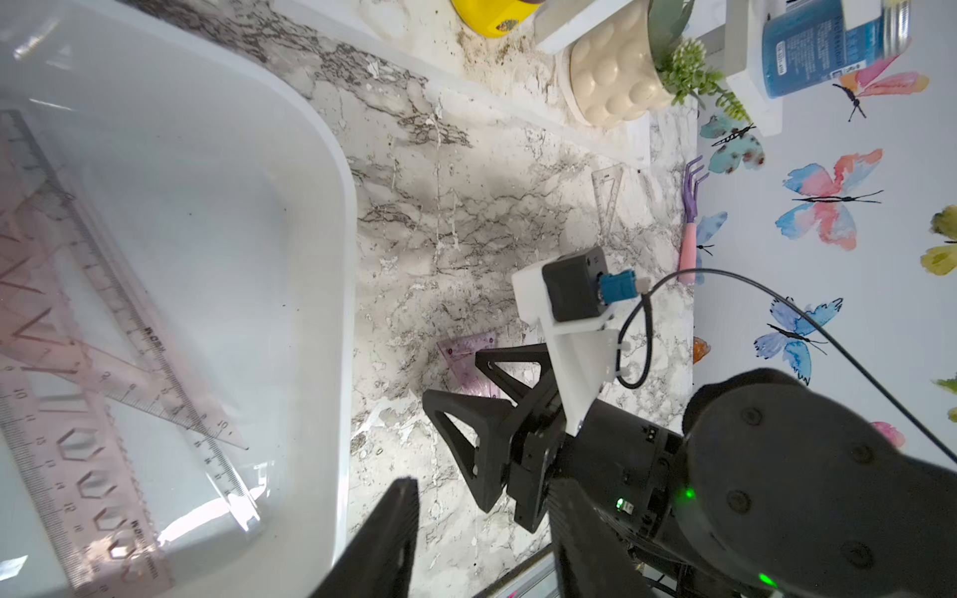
In the image from the wrist camera, what shift lines the gripper up on the plant pot at pixel (616, 83) (cm)? Tell me briefly.

Approximately 13.2 cm right and 12.1 cm up.

